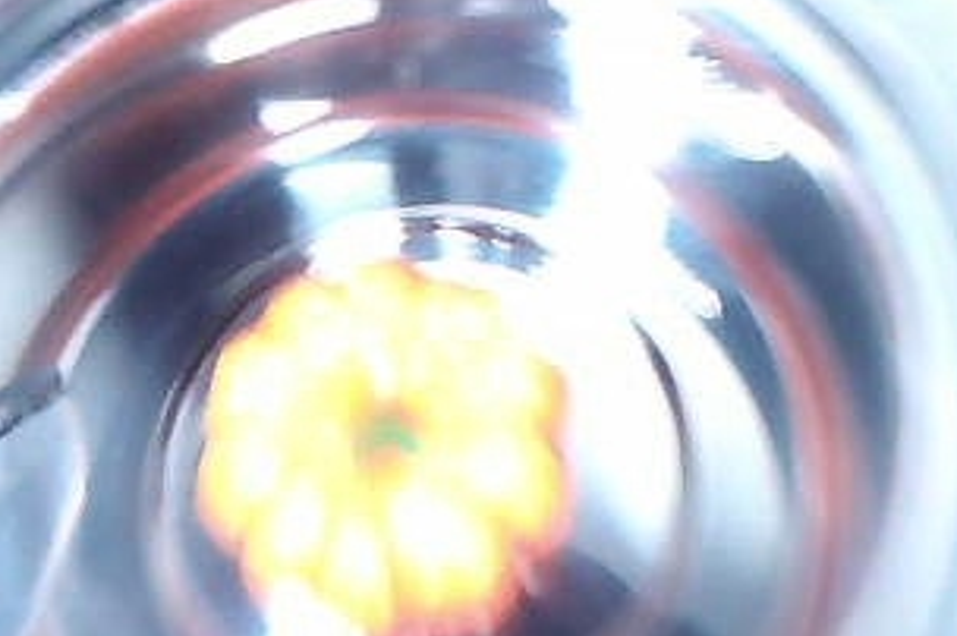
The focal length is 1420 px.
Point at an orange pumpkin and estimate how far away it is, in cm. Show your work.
Location: (379, 477)
Opposite edges: (203, 454), (558, 454)
Apparent size = 558 - 203 = 355 px
Actual size ≈ 7.2 cm
Depth = focal length · actual size / apparent size = 1420 · 7.2 / 355 = 28.8 cm
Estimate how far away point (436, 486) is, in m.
0.28
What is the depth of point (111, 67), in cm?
30.4
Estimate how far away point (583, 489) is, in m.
0.34
